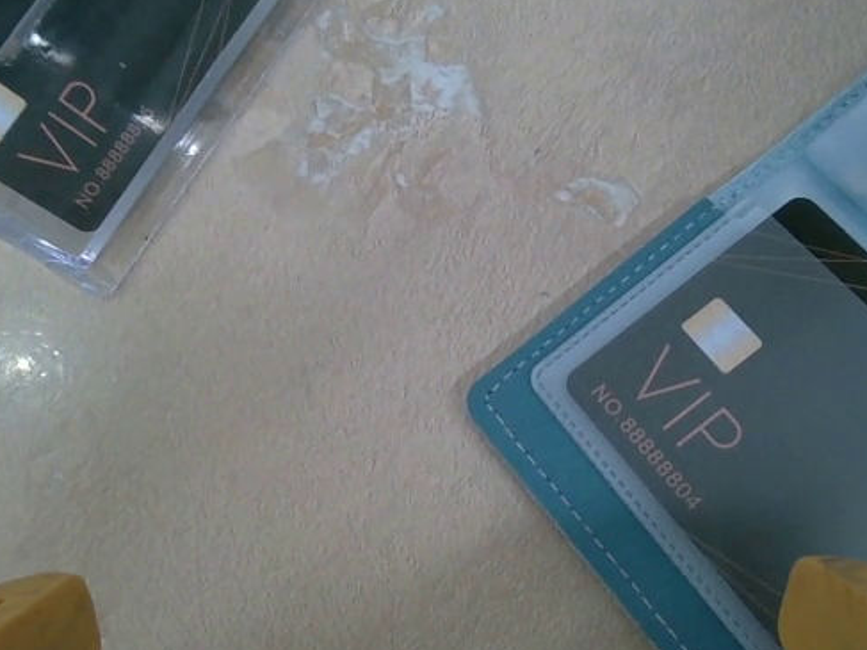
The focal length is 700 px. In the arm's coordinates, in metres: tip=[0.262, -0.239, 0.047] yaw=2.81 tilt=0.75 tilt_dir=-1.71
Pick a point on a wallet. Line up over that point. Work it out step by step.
Wallet: at (771, 392)
Going straight down, the gripper lands at: (462, 582)
Offset right in the image ~ 0.053 m
Offset up in the image ~ 0.031 m
Image right, in the arm's axes = (cos(yaw), sin(yaw)) = (cos(2.81), sin(2.81)) = (-0.946, 0.326)
Image up, in the arm's axes = (-sin(yaw), cos(yaw)) = (-0.326, -0.946)
Move = offset right * image right + offset up * image up = 0.053 * (-0.946, 0.326) + 0.031 * (-0.326, -0.946) = (-0.060, -0.012) m
Target = tip + move = (0.262, -0.239) + (-0.060, -0.012) = (0.202, -0.251) m
Distance to move = sqrt((-0.060)**2 + (-0.012)**2) = 0.061 m
Lined up already (within 0.02 m)? 0.061 >= 0.02, so no
